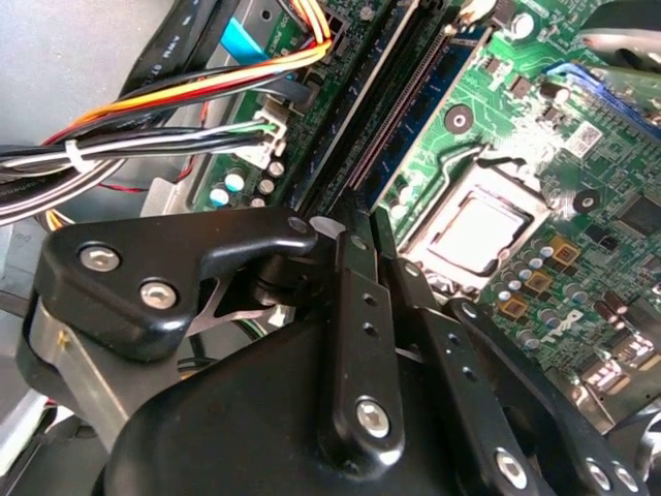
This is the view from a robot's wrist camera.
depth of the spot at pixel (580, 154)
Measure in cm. The spot at pixel (580, 154) sits about 17.3 centimetres away.
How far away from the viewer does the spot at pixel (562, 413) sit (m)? It's 0.091 metres away.
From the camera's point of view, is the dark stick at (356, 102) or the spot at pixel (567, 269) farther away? My answer is the spot at pixel (567, 269).
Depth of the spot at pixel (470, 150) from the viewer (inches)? Estimated at 6.7 inches.
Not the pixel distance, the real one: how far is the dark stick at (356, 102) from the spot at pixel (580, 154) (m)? Roughly 0.104 metres in a straight line.
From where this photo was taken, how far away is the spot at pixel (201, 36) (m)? Around 0.108 metres.
